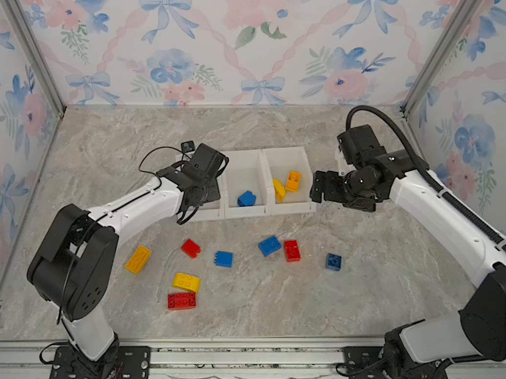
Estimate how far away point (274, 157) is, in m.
1.013
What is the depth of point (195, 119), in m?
1.205
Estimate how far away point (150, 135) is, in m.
1.156
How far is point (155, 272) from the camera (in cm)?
88.1
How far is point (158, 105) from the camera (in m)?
1.251
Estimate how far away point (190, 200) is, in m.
0.663
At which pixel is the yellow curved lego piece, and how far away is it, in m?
(279, 187), 1.002 m
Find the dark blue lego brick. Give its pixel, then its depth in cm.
(333, 262), 88.7 cm
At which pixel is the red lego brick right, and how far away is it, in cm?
(293, 255), 89.1 cm
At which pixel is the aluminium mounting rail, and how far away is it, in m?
(188, 376), 0.747 m
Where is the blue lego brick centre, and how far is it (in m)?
(222, 258), 0.906 m
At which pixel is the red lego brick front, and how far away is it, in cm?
(177, 300), 82.5 cm
